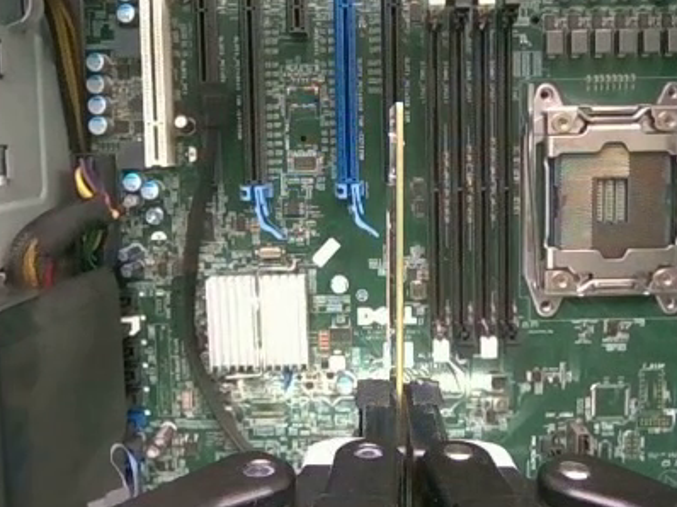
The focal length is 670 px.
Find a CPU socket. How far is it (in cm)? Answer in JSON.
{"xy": [606, 169], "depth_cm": 29.4}
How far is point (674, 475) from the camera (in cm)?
30.8
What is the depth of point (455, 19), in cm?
28.8
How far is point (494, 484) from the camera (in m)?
0.10
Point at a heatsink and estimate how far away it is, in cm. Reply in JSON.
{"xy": [259, 313], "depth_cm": 29.8}
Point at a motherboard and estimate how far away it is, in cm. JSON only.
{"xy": [580, 38], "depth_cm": 28.9}
